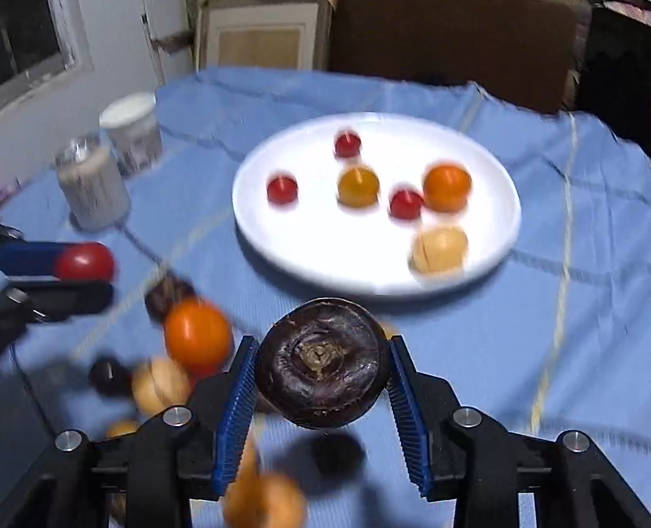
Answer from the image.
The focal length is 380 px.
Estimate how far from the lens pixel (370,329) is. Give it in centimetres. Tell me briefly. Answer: Along the camera's viewing axis, pixel (370,329) is 11.5 centimetres out.
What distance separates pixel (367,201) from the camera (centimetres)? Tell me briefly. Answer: The depth of pixel (367,201) is 33.0 centimetres.
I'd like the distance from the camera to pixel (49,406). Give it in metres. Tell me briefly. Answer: The estimated depth of pixel (49,406) from the camera is 0.216 metres.
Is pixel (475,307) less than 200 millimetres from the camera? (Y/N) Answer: N
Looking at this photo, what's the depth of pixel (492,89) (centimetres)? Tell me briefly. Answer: Pixel (492,89) has a depth from the camera of 107.1 centimetres.
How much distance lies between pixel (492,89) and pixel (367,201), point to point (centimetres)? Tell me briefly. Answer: From pixel (492,89) to pixel (367,201) it is 104.6 centimetres.
